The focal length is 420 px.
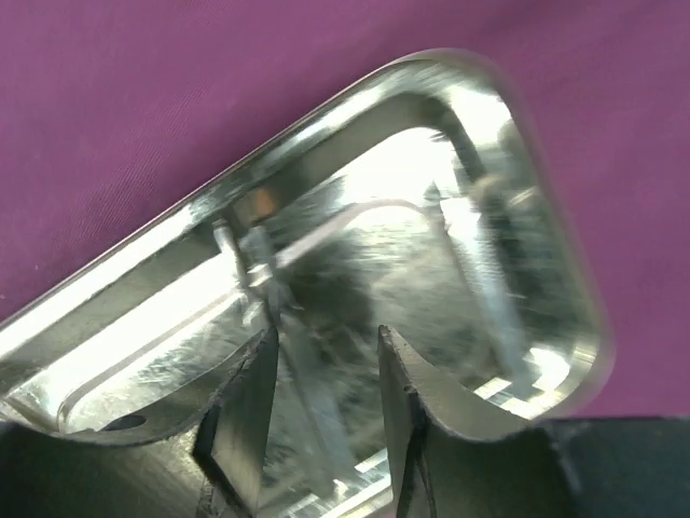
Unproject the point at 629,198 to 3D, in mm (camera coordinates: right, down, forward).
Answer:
(111, -26, 167)

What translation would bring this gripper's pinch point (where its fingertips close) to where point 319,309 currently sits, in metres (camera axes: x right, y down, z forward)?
(-0.004, -0.007, 0.012)

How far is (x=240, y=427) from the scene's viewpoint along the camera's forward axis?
0.089 metres

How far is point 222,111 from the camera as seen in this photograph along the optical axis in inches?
5.12

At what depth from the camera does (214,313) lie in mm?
154

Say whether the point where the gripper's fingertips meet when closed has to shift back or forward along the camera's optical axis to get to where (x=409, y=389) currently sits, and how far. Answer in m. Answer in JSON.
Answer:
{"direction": "back", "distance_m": 0.059}

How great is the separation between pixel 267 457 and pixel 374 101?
0.492ft

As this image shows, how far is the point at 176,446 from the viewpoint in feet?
0.181

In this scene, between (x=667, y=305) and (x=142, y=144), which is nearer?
(x=142, y=144)

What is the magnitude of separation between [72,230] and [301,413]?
0.359ft

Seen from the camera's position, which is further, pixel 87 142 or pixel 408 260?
pixel 408 260

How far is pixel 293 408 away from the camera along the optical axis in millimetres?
175

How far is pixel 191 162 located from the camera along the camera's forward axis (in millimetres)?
134

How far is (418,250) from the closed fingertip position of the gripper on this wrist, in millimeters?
45

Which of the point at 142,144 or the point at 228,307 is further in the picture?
the point at 228,307

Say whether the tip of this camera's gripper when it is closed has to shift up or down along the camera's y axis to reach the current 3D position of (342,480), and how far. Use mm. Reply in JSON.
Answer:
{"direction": "down", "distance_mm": 76}

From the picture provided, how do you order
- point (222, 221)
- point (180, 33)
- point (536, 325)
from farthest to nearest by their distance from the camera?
point (536, 325) → point (222, 221) → point (180, 33)

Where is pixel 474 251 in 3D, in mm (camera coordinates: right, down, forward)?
(47, -4, 162)

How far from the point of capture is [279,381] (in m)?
0.169

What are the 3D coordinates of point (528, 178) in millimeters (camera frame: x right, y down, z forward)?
(65, -31, 154)

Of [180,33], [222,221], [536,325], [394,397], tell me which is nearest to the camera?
[394,397]

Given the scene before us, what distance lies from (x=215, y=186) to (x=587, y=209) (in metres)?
0.141

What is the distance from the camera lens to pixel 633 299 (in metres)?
0.186

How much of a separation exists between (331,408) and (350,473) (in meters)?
0.038

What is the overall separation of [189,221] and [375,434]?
12.0cm

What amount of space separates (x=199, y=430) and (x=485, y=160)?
0.126m

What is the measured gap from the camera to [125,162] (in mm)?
131
